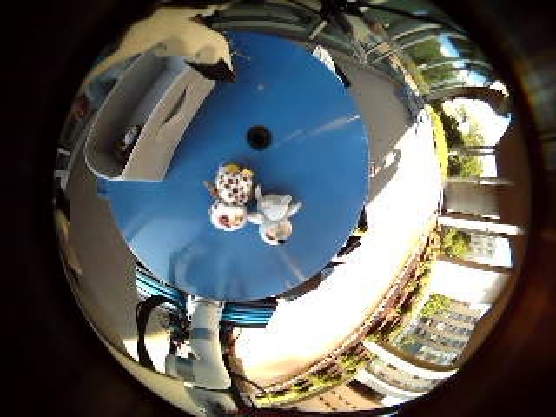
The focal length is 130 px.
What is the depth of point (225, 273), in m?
0.326
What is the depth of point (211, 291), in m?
0.304
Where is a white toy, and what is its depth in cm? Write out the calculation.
Location: (275, 207)
Opposite edges: (265, 240), (278, 195)
Apparent size = sqrt((278 - 265)^2 + (240 - 195)^2) = 47 px
True size ≈ 12.1 cm
Depth = focal length * true size / apparent size = 130 * 12.1 / 47 = 33.5 cm
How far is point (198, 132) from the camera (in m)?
0.283
